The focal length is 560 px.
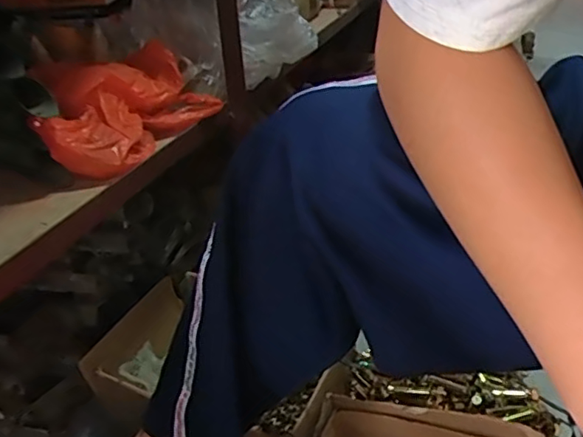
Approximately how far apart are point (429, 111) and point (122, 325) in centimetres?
60.0

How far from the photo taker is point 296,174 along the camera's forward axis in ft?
1.143

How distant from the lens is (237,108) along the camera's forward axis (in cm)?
83.4

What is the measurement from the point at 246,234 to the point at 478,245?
0.166 meters

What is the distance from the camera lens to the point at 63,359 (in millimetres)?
721

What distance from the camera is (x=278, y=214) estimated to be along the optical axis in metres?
0.365

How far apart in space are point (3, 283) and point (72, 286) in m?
0.253

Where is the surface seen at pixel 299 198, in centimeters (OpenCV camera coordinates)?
(0.5, -1.2, 34.6)

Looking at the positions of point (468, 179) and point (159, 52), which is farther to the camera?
point (159, 52)

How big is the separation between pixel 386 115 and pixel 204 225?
651 millimetres

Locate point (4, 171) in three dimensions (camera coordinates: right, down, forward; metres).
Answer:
(-0.319, -0.052, 0.626)

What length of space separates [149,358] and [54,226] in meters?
0.273

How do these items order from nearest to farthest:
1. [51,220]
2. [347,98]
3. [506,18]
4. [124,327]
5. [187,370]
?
[506,18], [347,98], [187,370], [51,220], [124,327]

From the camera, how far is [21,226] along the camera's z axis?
22.20 inches

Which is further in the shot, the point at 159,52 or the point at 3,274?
the point at 159,52

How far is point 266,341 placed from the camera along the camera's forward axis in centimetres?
41.4

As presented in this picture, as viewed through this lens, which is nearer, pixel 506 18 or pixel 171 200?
pixel 506 18

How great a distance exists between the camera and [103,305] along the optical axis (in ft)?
2.475

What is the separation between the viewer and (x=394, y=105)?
32.2 centimetres

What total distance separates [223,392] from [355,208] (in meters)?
0.255

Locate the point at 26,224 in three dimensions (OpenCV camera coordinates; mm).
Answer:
(-266, 6, 567)

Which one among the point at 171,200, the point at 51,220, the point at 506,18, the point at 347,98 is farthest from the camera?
the point at 171,200

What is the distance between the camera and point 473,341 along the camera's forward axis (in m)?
0.388
